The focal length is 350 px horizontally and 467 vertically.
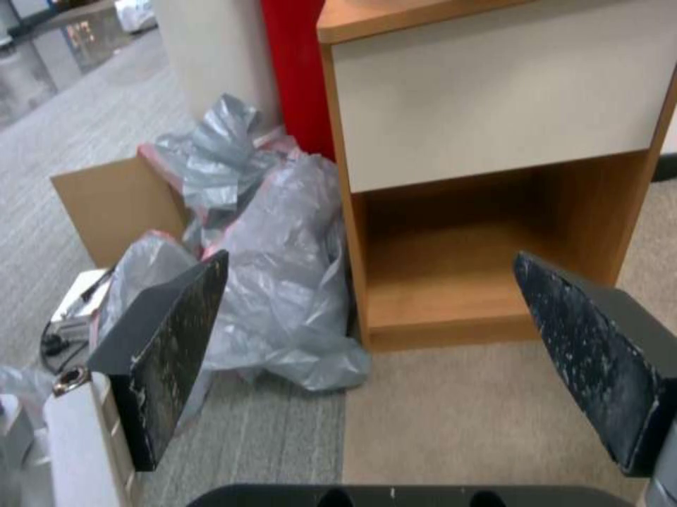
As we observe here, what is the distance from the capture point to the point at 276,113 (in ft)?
3.407

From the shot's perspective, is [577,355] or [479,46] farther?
[479,46]

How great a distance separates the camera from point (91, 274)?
0.874 metres

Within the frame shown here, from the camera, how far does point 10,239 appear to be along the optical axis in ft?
3.857

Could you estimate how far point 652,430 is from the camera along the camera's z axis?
0.237ft

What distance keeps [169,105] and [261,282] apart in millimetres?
1552

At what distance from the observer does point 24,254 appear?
43.38 inches

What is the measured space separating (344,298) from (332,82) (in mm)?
294

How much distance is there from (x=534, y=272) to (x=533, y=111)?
1.166 ft

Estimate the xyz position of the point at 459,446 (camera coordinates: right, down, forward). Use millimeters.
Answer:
(183, 221, 524)

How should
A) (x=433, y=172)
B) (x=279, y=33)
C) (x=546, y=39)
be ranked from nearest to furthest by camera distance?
(x=546, y=39), (x=433, y=172), (x=279, y=33)

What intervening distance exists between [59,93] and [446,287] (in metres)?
2.857

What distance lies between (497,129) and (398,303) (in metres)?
0.288

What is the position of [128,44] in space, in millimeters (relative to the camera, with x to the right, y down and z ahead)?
(-1862, -1393, 2984)

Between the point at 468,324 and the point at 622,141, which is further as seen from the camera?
the point at 468,324

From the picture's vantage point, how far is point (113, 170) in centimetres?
84.4

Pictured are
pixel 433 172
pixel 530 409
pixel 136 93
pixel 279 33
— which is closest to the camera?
pixel 433 172

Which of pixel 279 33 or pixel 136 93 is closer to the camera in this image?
pixel 279 33

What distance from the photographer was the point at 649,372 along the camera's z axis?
0.071m

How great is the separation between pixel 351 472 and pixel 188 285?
1.643 feet

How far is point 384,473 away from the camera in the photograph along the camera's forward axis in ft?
1.705

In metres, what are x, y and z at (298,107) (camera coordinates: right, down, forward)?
(-0.111, -0.295, 0.918)

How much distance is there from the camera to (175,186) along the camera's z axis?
2.645ft
